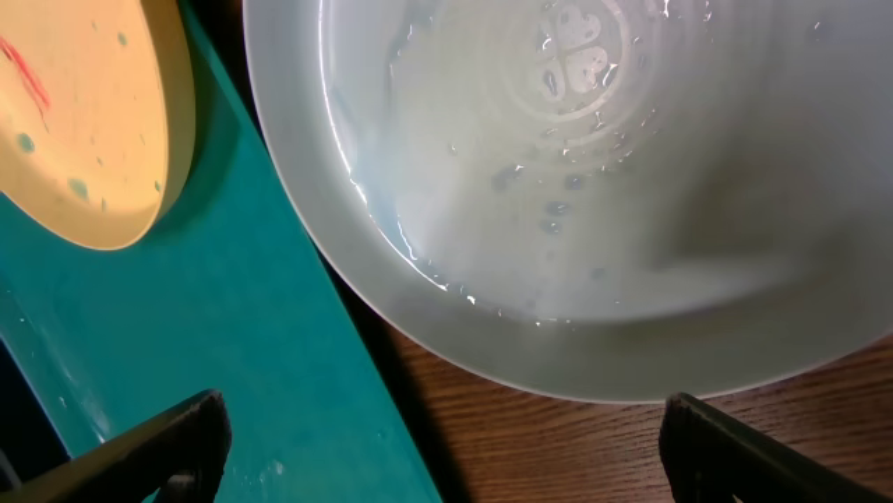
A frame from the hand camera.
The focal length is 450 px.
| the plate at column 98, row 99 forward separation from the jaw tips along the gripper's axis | 14 cm. |
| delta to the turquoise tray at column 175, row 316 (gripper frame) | Left by 14 cm / down by 6 cm / forward by 13 cm. |
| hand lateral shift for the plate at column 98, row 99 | Left by 16 cm. |
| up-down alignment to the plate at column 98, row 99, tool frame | Up by 5 cm. |
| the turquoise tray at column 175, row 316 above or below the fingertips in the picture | Above. |
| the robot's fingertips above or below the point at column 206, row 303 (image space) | Below. |
